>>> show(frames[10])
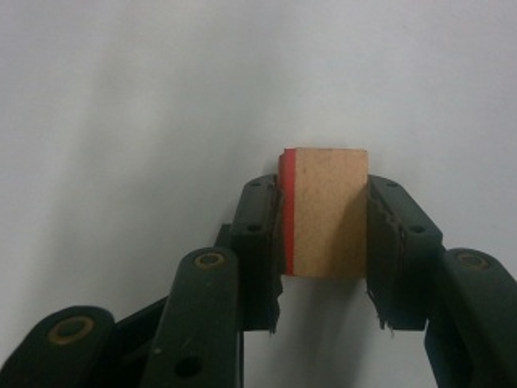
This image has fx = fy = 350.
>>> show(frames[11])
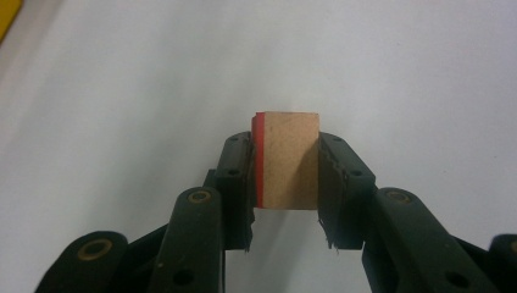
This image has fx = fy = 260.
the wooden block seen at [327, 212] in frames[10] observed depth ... 3.3 inches
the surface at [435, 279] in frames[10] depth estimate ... 2.6 inches
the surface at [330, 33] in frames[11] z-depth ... 5.6 inches
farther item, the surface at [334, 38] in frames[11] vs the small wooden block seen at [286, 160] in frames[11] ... the surface at [334, 38] in frames[11]
